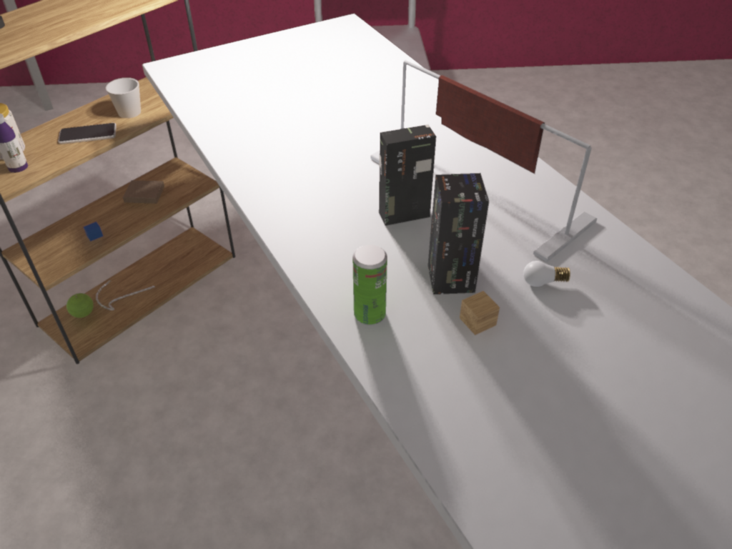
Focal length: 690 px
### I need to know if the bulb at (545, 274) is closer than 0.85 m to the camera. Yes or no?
no

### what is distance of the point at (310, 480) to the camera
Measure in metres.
It's about 1.86 m away.

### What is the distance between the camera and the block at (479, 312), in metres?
The camera is 1.08 m from the block at (479, 312).

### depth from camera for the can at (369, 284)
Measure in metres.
Depth: 1.05 m.

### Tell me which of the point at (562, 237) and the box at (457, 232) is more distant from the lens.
It's the point at (562, 237).

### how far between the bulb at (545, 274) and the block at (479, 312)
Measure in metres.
Just about 0.15 m.

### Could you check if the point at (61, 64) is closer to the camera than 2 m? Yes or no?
no

